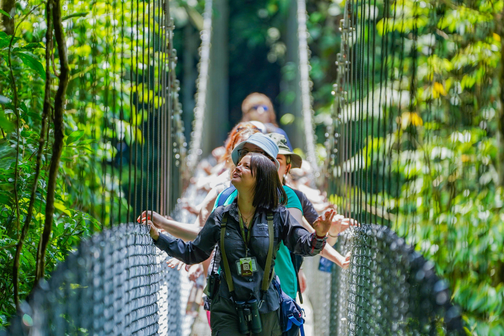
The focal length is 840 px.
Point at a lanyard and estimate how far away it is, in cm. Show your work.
Location: (243, 232)
Edge pixels: (237, 206), (246, 257)
Apparent size = sqrt((246 - 237)^2 + (257 - 206)^2) = 52 px
True size ≈ 26.0 cm
Distance = focal length * true size / apparent size = 840 * 26.0 / 52 = 420.0 cm
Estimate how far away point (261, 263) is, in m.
4.279
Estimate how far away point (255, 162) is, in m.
4.359
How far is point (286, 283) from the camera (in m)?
4.564
